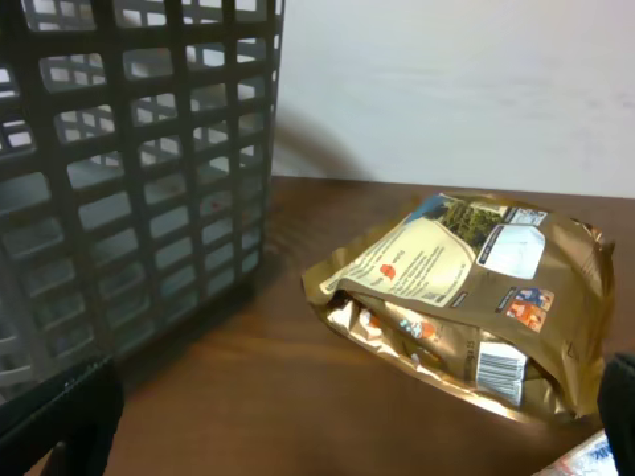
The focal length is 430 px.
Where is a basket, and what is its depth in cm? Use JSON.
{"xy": [111, 94], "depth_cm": 19.8}
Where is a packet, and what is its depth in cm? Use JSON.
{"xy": [467, 291], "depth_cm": 31.7}
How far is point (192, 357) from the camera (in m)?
0.325
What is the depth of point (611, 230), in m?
0.537
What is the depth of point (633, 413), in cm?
8.1
